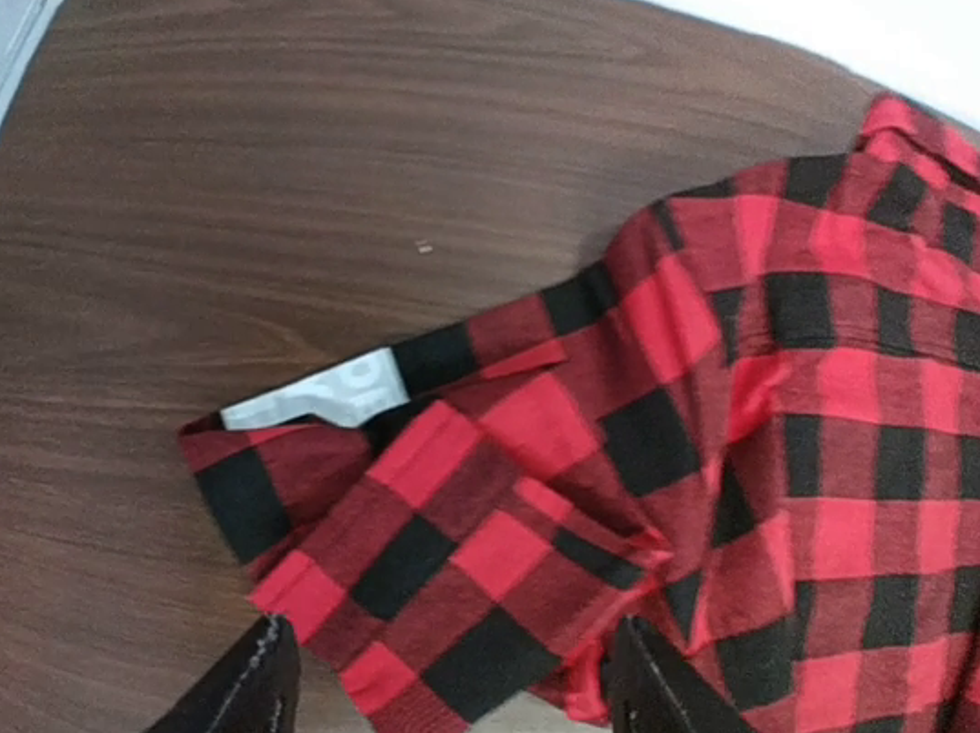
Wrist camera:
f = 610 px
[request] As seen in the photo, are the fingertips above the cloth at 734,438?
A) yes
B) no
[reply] B
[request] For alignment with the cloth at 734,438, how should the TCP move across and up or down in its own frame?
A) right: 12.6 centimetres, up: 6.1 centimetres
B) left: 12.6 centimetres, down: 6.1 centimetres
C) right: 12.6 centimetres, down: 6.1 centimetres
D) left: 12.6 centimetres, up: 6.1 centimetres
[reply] C
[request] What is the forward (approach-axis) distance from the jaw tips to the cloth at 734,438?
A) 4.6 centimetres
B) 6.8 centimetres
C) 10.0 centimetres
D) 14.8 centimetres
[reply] D
